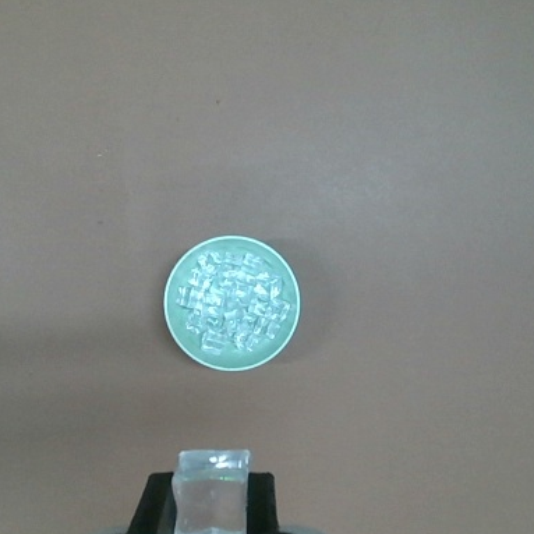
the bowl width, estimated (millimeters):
137
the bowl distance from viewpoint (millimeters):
564
